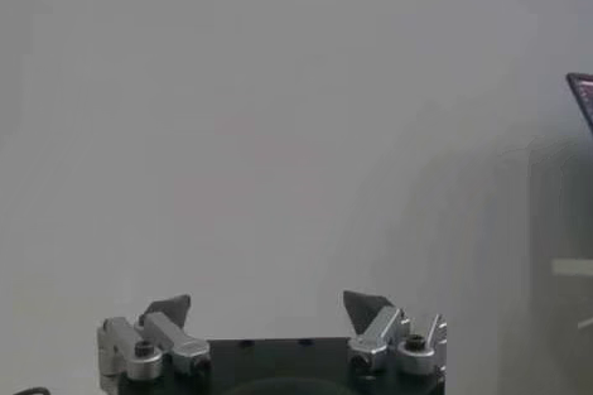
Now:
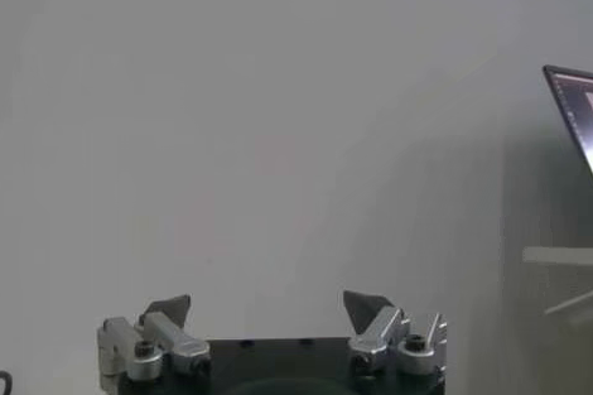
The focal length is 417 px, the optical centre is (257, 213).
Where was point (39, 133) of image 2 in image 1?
[73, 159]
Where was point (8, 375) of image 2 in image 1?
[46, 391]
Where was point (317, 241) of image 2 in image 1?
[341, 257]
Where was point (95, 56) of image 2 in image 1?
[123, 84]
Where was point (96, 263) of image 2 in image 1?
[127, 282]
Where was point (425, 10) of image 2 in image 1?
[443, 25]
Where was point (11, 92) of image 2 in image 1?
[47, 122]
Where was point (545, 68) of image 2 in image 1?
[569, 76]
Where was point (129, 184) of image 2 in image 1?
[157, 206]
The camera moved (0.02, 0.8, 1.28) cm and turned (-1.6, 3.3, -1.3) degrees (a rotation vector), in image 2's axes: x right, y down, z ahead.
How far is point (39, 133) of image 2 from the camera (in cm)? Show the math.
In image 1: (73, 159)
Lens distortion: small
With the camera's turn undone = (73, 159) rotated by (1.6, -3.3, 1.3) degrees = (44, 141)
Disparity in y = 141 - 133 = 8 px, too small to triangulate
Depth by eye ≈ 50.5 cm
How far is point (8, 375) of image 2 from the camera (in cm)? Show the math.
In image 1: (46, 391)
Lens distortion: small
With the camera's turn undone = (46, 391) rotated by (1.6, -3.3, 1.3) degrees = (14, 378)
Disparity in x = 14 - 8 = 6 px, too small to triangulate
Depth by eye ≈ 46.9 cm
